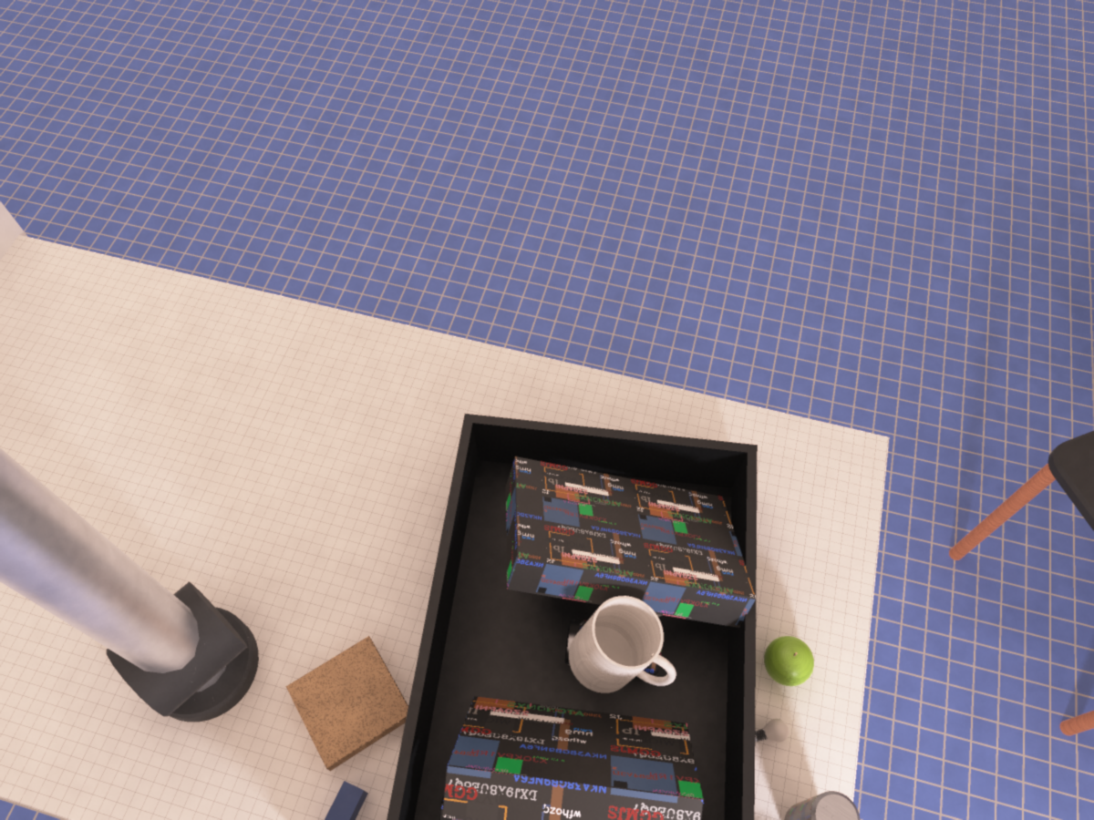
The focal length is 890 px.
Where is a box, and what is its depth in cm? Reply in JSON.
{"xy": [569, 766], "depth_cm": 95.6}
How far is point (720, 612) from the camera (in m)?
1.078
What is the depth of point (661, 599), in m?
1.061
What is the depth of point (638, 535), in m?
1.105
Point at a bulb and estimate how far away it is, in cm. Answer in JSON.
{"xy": [773, 732], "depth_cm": 110.5}
